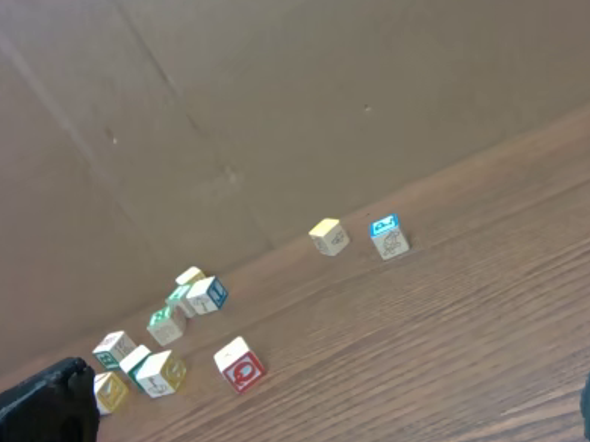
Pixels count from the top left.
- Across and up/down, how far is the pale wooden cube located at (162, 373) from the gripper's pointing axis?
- Go 18.2 cm to the left and 26.9 cm down.
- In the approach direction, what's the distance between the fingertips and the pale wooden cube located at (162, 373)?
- Approx. 28.5 cm.
